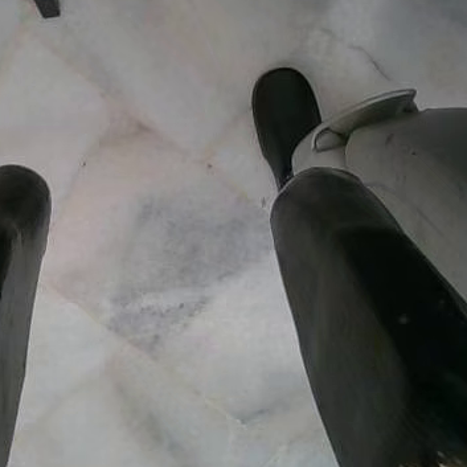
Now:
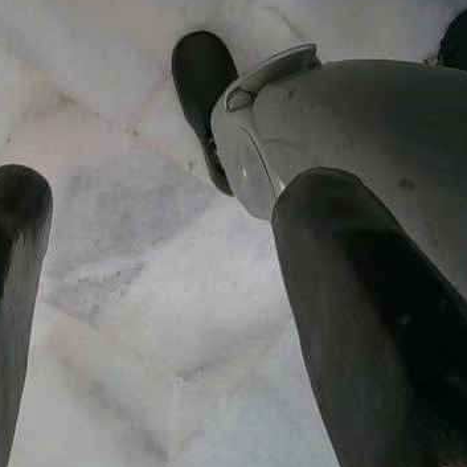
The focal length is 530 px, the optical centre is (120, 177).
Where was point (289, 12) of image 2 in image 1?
[375, 53]
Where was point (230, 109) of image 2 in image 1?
[318, 149]
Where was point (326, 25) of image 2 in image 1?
[415, 68]
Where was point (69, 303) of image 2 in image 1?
[130, 331]
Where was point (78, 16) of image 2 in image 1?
[161, 48]
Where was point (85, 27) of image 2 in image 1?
[167, 59]
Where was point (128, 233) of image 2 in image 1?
[195, 265]
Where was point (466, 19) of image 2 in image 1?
out of view
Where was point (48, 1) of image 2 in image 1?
[132, 33]
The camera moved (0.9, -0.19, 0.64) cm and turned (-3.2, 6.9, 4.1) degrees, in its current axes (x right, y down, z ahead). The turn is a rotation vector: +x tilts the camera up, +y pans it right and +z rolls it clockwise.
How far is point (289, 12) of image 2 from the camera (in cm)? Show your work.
In image 1: (375, 53)
Lens distortion: small
Without the rotation = (375, 53) rotated by (3.2, -6.9, -4.1) degrees = (294, 13)
Shift in x = 294 - 289 = 5 px, too small to triangulate
Estimated depth ~ 57.8 cm
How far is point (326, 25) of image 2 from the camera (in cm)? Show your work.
In image 1: (415, 68)
Lens distortion: small
Without the rotation = (415, 68) rotated by (3.2, -6.9, -4.1) degrees = (331, 26)
Shift in x = 331 - 326 = 5 px, too small to triangulate
Estimated depth ~ 57.9 cm
